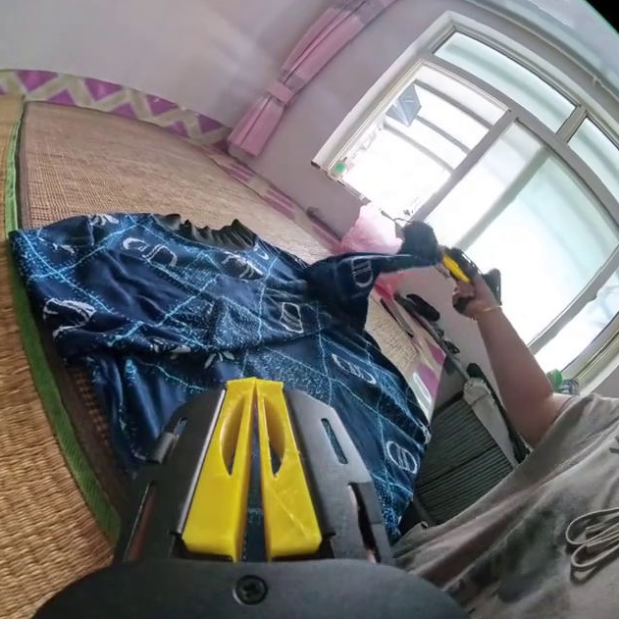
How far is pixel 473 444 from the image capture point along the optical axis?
1.461 meters

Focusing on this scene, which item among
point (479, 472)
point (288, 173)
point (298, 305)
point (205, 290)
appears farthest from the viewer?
point (288, 173)

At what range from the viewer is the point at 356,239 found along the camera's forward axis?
1.468 m

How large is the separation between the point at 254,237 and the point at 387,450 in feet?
1.886

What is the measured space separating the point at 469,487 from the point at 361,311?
1679 mm

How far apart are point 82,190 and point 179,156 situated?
92.8cm

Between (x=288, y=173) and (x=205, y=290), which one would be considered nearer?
(x=205, y=290)

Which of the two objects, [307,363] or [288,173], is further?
[288,173]

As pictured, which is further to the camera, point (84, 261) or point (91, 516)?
point (84, 261)

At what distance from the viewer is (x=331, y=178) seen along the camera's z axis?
202.6 centimetres

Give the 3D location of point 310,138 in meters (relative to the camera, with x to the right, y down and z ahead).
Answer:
(0.058, -1.370, 2.072)

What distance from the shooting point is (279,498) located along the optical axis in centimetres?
6.3

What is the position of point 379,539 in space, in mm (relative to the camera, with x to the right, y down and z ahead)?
(21, 56, 54)

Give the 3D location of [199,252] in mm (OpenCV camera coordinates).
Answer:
(-189, -107, 469)

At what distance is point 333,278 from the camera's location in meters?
0.643

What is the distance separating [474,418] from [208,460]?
6.017ft

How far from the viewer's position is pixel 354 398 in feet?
1.473

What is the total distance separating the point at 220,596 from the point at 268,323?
1.378 ft

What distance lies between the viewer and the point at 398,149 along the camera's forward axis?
1.948 meters

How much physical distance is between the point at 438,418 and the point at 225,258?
5.333 feet

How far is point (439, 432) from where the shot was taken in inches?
61.94

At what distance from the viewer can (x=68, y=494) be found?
0.365 feet

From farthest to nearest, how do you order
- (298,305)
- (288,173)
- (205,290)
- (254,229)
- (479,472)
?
(288,173) > (479,472) > (254,229) > (298,305) > (205,290)
